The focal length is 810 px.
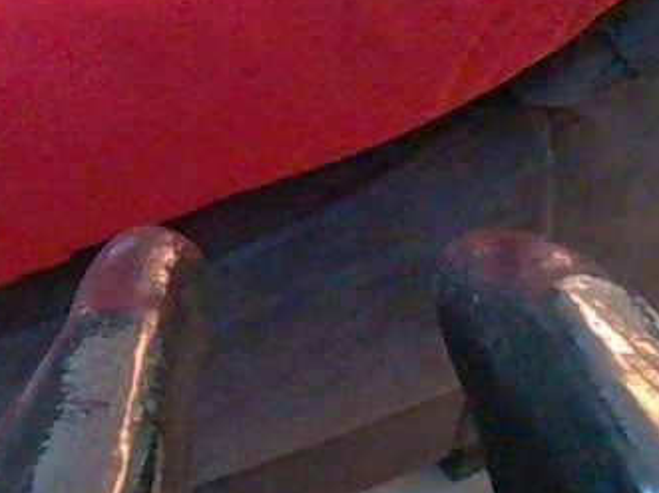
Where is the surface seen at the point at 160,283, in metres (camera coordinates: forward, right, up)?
(0.080, -0.017, -0.004)

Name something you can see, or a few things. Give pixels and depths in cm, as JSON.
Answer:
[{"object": "red pillow", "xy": [188, 2], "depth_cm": 22.1}]

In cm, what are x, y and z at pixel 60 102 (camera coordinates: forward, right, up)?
(21.7, -7.6, 4.1)

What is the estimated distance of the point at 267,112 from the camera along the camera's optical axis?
0.245 metres

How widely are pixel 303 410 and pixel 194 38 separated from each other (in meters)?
0.211

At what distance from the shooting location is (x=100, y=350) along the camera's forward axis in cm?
6.7

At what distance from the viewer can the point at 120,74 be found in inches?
8.70

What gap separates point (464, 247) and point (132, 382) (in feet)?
0.146

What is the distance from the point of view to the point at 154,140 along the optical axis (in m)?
0.233

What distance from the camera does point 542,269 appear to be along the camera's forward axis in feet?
0.266

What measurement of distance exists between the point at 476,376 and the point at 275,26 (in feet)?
0.557

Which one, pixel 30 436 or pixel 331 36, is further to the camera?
pixel 331 36

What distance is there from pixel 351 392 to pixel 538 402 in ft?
1.068

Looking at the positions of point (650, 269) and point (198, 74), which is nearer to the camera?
point (198, 74)

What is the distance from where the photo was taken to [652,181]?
16.30 inches

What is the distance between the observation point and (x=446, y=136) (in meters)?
0.344

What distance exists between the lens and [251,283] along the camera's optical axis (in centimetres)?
31.3

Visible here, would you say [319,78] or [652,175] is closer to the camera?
[319,78]
